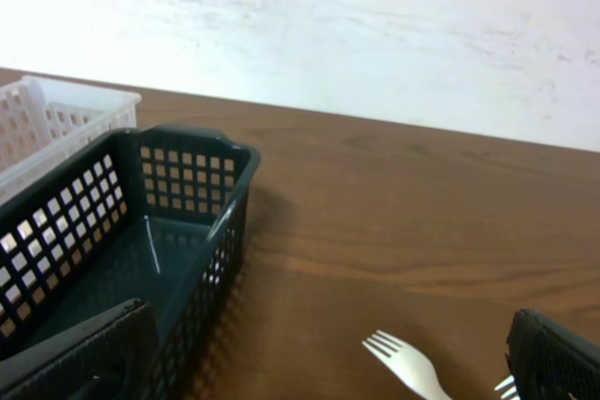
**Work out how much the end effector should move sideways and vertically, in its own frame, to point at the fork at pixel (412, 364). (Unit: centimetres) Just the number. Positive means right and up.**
5, -13

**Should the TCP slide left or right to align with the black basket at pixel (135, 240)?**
left

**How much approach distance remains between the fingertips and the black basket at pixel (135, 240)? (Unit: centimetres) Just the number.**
20

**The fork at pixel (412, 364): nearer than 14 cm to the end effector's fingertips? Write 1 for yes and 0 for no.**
0

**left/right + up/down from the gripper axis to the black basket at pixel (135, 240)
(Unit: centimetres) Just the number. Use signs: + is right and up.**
-17, -10

